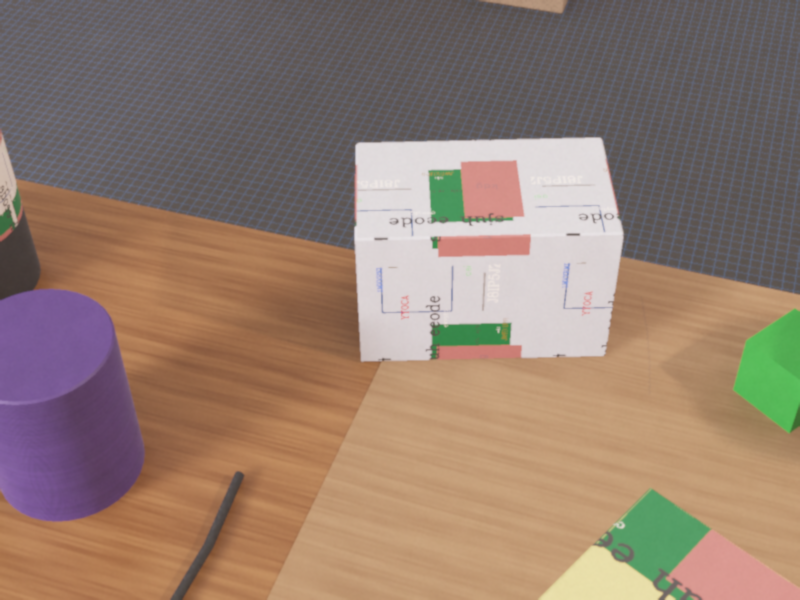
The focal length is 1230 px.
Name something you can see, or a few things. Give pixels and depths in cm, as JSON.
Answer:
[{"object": "cylinder", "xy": [64, 407], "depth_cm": 45.7}]

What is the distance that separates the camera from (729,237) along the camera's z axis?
1855mm

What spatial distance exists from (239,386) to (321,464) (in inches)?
2.33

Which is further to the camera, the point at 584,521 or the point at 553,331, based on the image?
the point at 553,331

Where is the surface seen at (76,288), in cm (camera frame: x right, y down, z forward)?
(-15.8, -0.6, 60.0)

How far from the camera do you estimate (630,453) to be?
0.52m

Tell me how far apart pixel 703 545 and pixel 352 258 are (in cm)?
32.9

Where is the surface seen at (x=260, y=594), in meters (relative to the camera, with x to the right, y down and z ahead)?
(-0.054, 0.114, 0.475)

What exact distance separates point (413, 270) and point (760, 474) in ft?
0.55

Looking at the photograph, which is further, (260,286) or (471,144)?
(260,286)

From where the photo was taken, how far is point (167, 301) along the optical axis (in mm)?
592

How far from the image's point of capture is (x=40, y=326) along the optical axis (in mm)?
477

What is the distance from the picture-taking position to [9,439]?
1.526ft

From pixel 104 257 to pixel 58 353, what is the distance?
0.16m

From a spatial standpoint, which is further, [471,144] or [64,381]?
[471,144]

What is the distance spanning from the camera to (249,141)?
80.38 inches

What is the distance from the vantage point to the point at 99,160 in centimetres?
201.0

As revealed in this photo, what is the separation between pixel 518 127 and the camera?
81.10 inches
